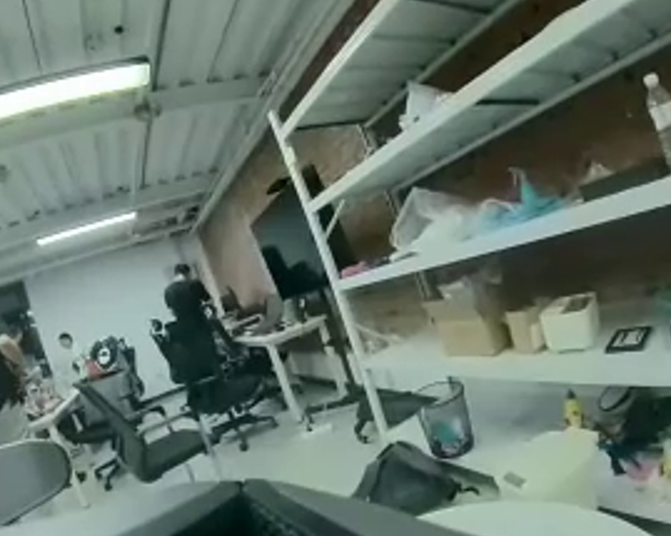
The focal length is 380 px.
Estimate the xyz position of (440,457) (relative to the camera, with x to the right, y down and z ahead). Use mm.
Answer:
(453, 760, 1460)

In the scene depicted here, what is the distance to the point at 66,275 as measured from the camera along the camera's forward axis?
146.05 inches

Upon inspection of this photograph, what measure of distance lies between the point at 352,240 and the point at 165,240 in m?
2.87

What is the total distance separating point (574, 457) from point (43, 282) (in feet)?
15.77

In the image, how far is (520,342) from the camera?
1.21 meters

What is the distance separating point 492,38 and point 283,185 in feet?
4.73

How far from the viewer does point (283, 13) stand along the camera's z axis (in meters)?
2.26

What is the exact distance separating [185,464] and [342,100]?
231.3 centimetres

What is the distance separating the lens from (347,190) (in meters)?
1.65

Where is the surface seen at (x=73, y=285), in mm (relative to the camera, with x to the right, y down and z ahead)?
(-3030, 169, 3721)

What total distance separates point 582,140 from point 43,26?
2.50 m

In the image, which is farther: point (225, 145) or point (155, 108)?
point (225, 145)

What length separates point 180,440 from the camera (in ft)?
5.59

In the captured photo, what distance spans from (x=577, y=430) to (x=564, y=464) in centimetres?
16.6

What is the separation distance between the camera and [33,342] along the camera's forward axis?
3.33 meters

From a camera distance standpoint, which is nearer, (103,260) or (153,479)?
(153,479)

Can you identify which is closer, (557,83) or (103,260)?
(557,83)

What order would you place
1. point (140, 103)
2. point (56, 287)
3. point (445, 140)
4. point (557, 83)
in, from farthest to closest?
1. point (56, 287)
2. point (140, 103)
3. point (445, 140)
4. point (557, 83)

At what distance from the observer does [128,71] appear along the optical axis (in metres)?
1.62

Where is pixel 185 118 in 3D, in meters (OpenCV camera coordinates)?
(-1.236, -1.317, 2.977)

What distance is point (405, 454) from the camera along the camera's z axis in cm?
160.3

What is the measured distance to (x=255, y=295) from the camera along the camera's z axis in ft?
13.76

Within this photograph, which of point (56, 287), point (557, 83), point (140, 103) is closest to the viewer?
point (557, 83)
